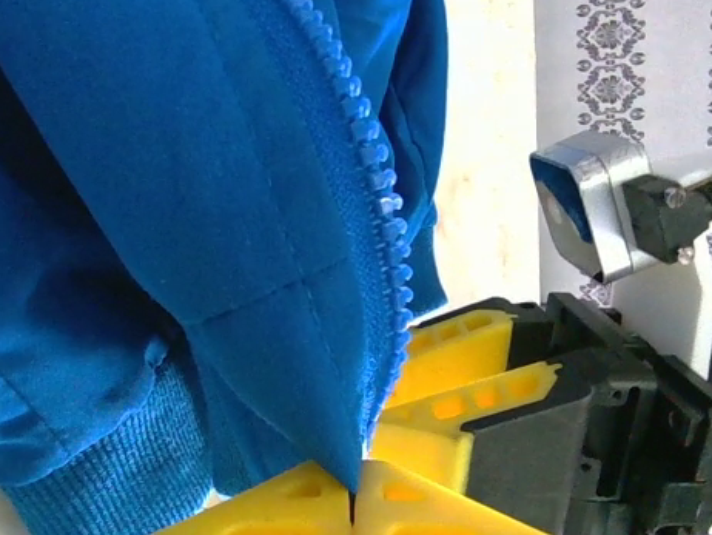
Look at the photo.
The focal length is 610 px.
Question: Please report the distance between the lens and the surface at 130,460. Give it in centimetres. Use a full sentence.
Answer: Looking through the camera, the surface at 130,460 is about 13.8 centimeters away.

Question: Please report the distance between the lens and the surface at 292,73. Give it in centimetres. Use a full sentence.
Answer: Looking through the camera, the surface at 292,73 is about 8.9 centimeters away.

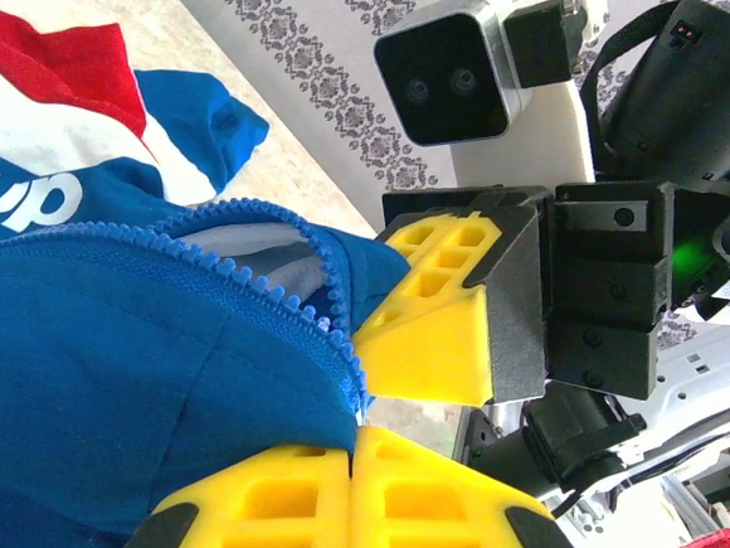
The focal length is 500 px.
Question: Please report the distance between the lens and the surface at 582,383. Give it in centimetres. Use a full sentence.
Answer: Looking through the camera, the surface at 582,383 is about 16.8 centimeters away.

Question: Please report the distance between the lens and the surface at 407,299. Give it in centimetres. Use a full sentence.
Answer: Looking through the camera, the surface at 407,299 is about 13.1 centimeters away.

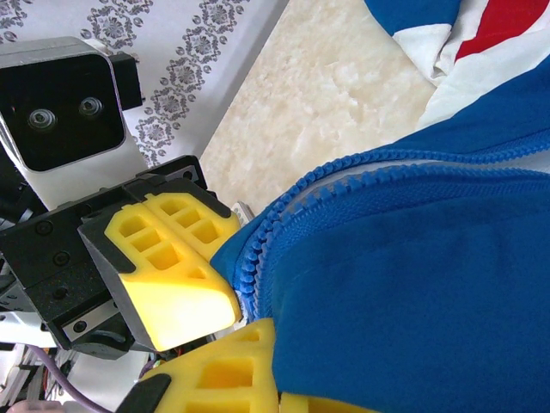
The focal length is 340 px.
Question: Please report the distance between the lens and the surface at 319,119. Give it in centimetres. Use a full sentence.
Answer: Looking through the camera, the surface at 319,119 is about 38.3 centimeters away.

Question: Please report the distance between the lens and the surface at 157,294. Give it in centimetres. Use a full sentence.
Answer: Looking through the camera, the surface at 157,294 is about 11.2 centimeters away.

